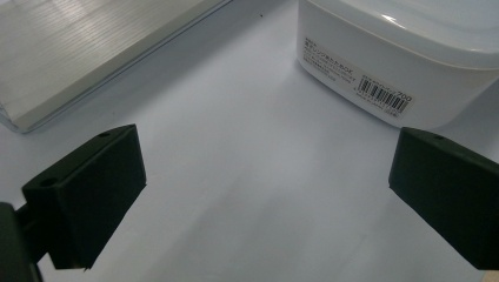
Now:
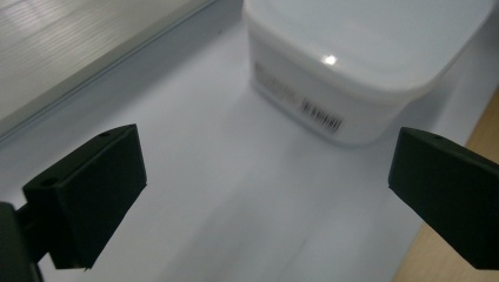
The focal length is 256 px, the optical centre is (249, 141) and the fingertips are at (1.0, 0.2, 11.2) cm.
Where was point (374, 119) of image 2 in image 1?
[453, 95]
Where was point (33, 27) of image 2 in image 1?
[55, 26]
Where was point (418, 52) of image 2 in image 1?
out of view
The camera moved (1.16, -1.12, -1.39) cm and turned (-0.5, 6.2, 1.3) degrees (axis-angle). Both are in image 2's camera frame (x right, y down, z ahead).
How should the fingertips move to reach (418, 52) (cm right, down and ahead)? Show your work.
In image 1: out of view, so can't triangulate
Estimated depth ≈ 12.3 cm
Right of the camera = (x - centre x) · depth / focal length = (418 - 249) · 12.3 / 256 = 8.1 cm
Down from the camera = (y - centre y) · depth / focal length = (52 - 141) · 12.3 / 256 = -4.3 cm
From the fingertips = (right, down, depth) - fingertips = (8.1, -4.3, 12.3) - (1.0, 0.2, 11.2) = (7.1, -4.5, 1.1) cm
Would closing now pinch that exact spot? no
